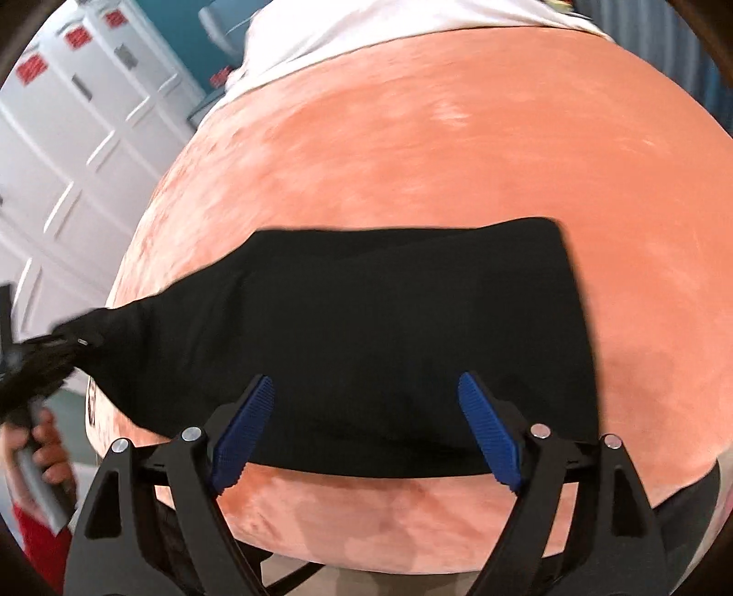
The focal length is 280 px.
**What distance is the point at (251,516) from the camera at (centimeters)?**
18.8 cm from the camera.

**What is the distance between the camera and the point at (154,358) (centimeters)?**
The depth is 28.5 cm.

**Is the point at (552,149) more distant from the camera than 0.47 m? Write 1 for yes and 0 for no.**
0

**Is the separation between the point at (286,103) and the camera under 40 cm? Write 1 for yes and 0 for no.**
0

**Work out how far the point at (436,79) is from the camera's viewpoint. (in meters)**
It's roughly 0.409 m from the lens.

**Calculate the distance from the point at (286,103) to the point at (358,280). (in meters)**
0.617 m

